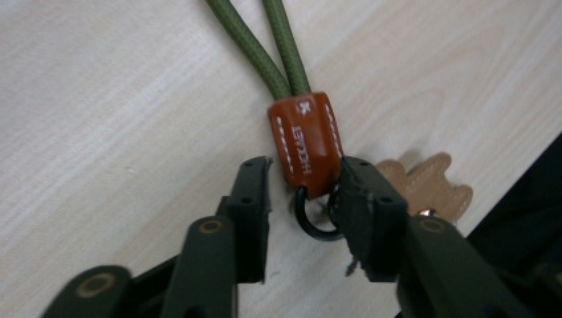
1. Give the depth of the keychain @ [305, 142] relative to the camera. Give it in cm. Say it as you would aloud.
Eleven centimetres
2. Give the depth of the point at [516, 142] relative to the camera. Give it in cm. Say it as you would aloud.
Fourteen centimetres
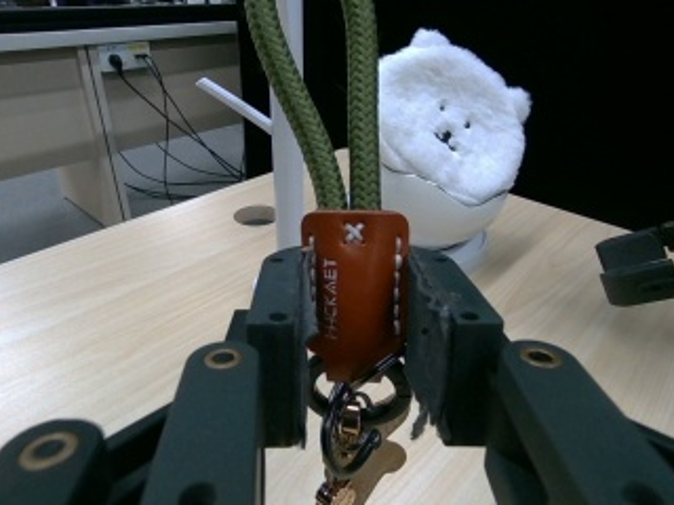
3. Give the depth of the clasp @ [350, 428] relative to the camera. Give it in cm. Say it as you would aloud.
Ten centimetres
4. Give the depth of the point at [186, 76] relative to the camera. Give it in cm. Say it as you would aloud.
One hundred fifty-eight centimetres
